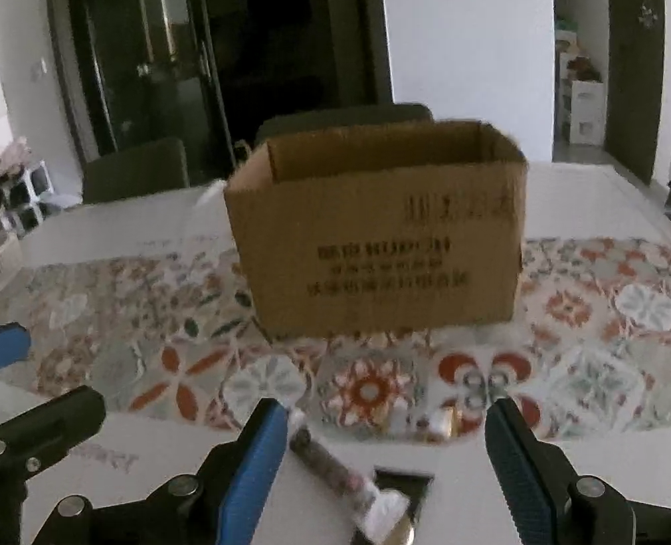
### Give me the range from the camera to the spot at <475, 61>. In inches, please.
49.1 in

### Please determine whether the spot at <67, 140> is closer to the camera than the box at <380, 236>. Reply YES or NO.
NO

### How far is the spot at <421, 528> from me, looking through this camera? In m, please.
0.207 m

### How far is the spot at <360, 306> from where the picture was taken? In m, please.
0.349 m

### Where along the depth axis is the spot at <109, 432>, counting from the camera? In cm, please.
31.0 cm

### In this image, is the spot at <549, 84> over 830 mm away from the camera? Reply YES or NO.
YES

